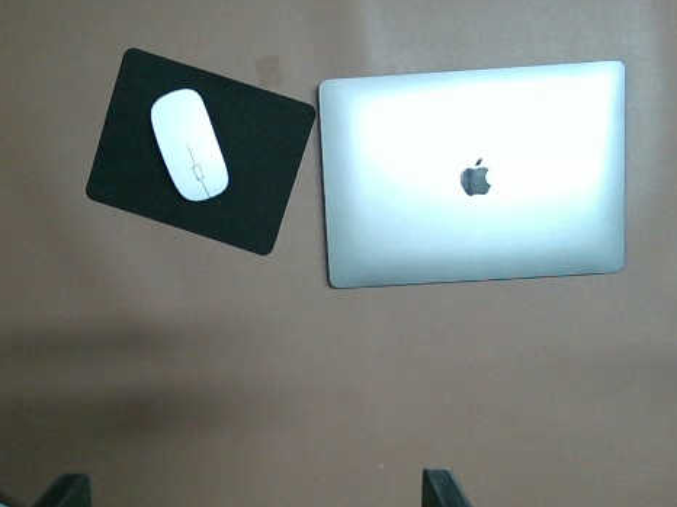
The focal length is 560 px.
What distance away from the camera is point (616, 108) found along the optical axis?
0.585 m

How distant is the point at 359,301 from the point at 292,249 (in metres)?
0.090

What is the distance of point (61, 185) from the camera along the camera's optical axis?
0.578m

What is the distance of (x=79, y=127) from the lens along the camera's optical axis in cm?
57.3

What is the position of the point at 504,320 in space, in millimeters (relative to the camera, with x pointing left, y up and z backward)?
(-174, -71, -606)

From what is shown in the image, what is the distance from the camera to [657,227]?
23.74 inches

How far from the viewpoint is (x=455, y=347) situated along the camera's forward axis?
1.992 ft

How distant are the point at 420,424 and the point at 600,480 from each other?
0.207 meters

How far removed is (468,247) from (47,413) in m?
0.495

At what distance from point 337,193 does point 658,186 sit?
1.075 ft

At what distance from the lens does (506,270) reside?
59.6 centimetres

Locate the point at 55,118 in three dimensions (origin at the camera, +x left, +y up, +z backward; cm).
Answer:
(29.6, 14.2, -57.1)

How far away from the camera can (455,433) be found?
61.6cm

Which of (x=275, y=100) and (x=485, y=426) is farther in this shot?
(x=485, y=426)

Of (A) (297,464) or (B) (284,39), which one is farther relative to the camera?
(A) (297,464)

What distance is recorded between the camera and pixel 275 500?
0.617 meters

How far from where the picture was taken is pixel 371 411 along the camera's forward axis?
24.06 inches

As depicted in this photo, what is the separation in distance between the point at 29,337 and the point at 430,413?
17.60 inches

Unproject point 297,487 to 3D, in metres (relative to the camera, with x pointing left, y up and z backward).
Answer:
(0.046, -0.260, -0.616)

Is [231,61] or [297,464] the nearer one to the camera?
[231,61]

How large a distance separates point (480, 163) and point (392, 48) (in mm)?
145
